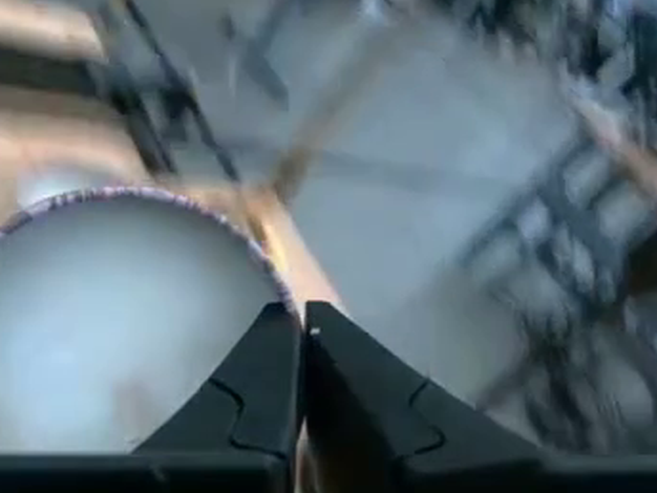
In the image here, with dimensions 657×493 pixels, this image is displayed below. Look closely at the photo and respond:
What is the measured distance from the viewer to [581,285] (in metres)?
2.729

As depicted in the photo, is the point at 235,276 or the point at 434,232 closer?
the point at 235,276

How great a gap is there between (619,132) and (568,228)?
1.396 feet

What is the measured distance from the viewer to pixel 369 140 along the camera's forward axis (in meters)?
3.301

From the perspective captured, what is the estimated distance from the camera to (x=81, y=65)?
594mm

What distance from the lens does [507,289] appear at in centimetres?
302.7

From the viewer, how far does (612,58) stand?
3404 mm

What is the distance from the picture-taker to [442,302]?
257.5 centimetres

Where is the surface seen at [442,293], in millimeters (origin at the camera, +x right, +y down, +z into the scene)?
(448, 188, 2626)

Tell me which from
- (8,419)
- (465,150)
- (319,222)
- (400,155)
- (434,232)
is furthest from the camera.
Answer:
(465,150)

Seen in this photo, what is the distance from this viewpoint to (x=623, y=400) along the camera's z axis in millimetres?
2588

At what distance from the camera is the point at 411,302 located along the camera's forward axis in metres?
2.433

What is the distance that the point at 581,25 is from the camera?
352.7 cm

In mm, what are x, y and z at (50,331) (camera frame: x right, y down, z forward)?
(-49, 15, 105)

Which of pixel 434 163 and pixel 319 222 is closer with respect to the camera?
pixel 319 222

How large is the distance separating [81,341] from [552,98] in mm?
4022

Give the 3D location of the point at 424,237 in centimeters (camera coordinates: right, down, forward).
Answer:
(42.0, -4.1, 289.1)

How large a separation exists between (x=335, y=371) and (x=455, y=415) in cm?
1.7

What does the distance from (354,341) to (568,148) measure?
2.676m

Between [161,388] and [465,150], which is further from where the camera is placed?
[465,150]

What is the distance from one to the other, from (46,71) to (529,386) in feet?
7.526

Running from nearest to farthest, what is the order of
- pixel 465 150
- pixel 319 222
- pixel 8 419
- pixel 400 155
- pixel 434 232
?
1. pixel 8 419
2. pixel 319 222
3. pixel 434 232
4. pixel 400 155
5. pixel 465 150

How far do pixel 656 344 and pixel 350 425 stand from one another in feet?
9.078
